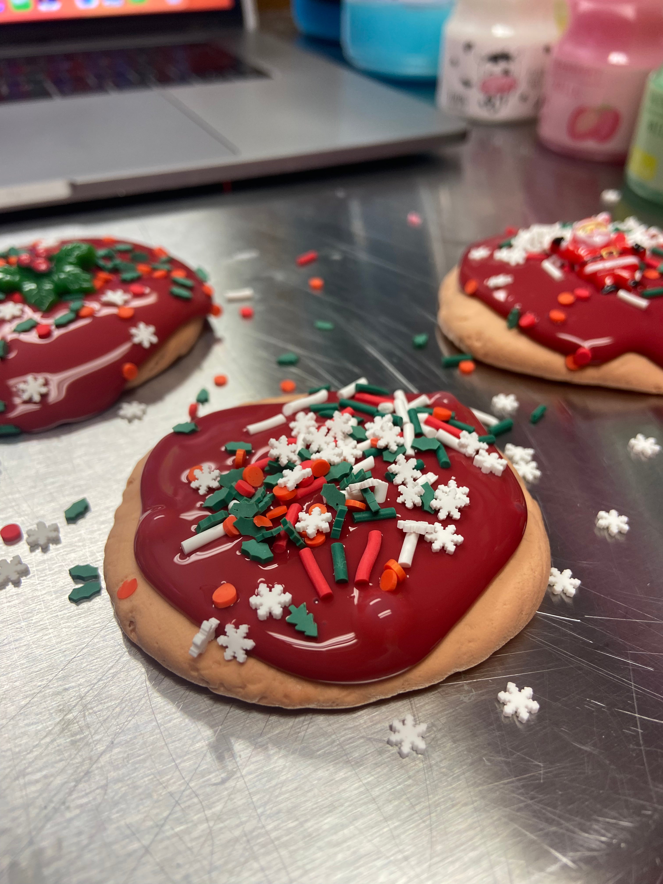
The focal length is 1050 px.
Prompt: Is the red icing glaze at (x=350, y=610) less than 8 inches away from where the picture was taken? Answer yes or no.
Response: yes

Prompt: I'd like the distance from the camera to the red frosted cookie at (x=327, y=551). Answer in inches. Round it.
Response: Close to 6 inches.

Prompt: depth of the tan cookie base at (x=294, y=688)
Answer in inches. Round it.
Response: I'd say 6 inches.

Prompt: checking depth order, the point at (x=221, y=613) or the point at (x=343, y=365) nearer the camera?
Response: That would be the point at (x=221, y=613).

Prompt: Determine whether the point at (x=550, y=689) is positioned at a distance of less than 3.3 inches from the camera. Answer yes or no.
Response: no

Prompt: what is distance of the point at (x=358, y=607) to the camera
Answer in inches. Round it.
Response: The camera is 6 inches from the point at (x=358, y=607).

